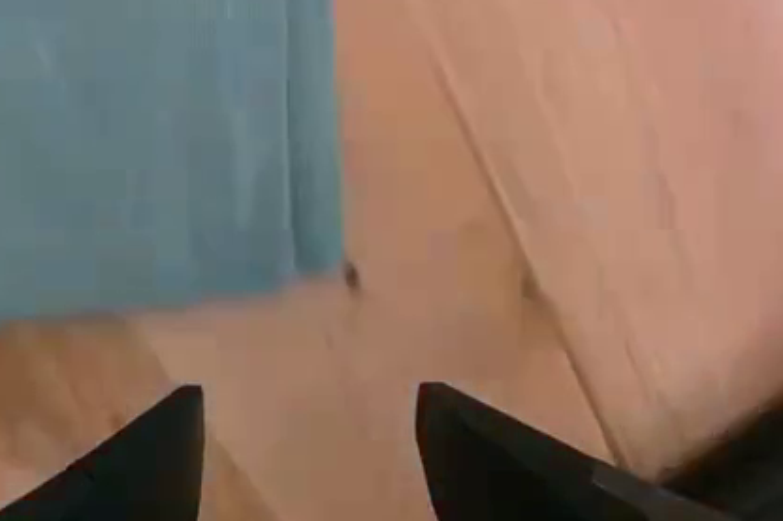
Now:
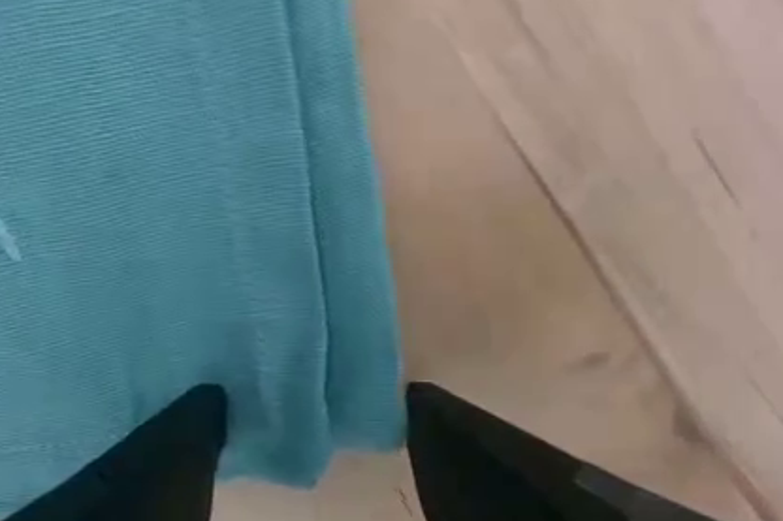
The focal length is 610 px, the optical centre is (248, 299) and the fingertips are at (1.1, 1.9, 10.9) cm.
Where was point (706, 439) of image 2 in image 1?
[541, 298]
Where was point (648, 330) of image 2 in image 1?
[509, 208]
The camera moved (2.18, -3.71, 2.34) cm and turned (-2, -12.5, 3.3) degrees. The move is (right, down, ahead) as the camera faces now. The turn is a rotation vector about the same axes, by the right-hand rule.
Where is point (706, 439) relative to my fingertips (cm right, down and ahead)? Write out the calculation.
Match in image 1: (541, 298)
Lens distortion: small
Corrected for the turn = (541, 298) rotated by (2, 12.5, -3.3) degrees = (726, 251)
Parallax in y = 251 - 439 = -188 px
Pixels from centre = 251 - 299 = -48 px
Depth = (focal length * move down - pixels from centre * move ahead) / parallax = (610 * (-3.71) - (-48) * 2.34) / (-188) = (-2263.1 - (-112.32)) / (-188) = -2150.78 / (-188) = 11.4 cm
Right of the camera ~ 8.7 cm
Down from the camera ~ 2.7 cm
From the fingertips = (right, down, depth) - fingertips = (8.7, 2.7, 11.4) - (1.1, 1.9, 10.9) = (7.6, 0.8, 0.5) cm
Between the fingers? no
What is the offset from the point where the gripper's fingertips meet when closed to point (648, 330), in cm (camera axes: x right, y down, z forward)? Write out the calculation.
Match in image 1: (509, 208)
Lens distortion: small
Corrected for the turn = (509, 208) rotated by (2, 12.5, -3.3) degrees = (681, 151)
Parallax in y = 151 - 330 = -179 px
Pixels from centre = 151 - 299 = -148 px
Depth = (focal length * move down - pixels from centre * move ahead) / parallax = (610 * (-3.71) - (-148) * 2.34) / (-179) = (-2263.1 - (-346.32)) / (-179) = -1916.78 / (-179) = 10.7 cm
Right of the camera = (x - centre x) * depth / focal length = (648 - 248) * 10.7 / 610 = 7.0 cm
Down from the camera = (y - centre y) * depth / focal length = (330 - 299) * 10.7 / 610 = 0.5 cm
From the fingertips = (right, down, depth) - fingertips = (7.0, 0.5, 10.7) - (1.1, 1.9, 10.9) = (5.9, -1.4, -0.2) cm
Between the fingers? no
